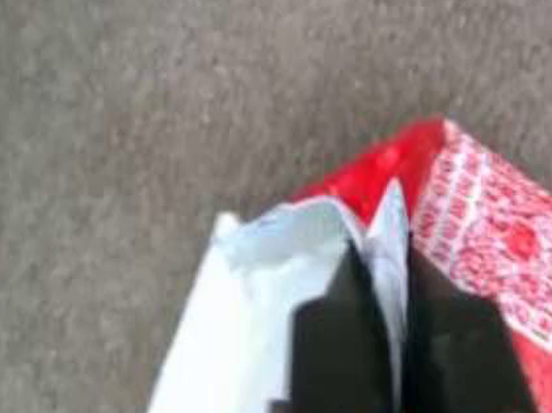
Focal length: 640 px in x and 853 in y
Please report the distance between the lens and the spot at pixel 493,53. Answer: The spot at pixel 493,53 is at a depth of 0.154 m.
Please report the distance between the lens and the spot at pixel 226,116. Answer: The spot at pixel 226,116 is at a depth of 0.165 m.
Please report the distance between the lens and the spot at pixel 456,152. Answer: The spot at pixel 456,152 is at a depth of 0.141 m.
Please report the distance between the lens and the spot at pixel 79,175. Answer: The spot at pixel 79,175 is at a depth of 0.171 m.
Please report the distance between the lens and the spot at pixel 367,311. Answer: The spot at pixel 367,311 is at a depth of 0.113 m.
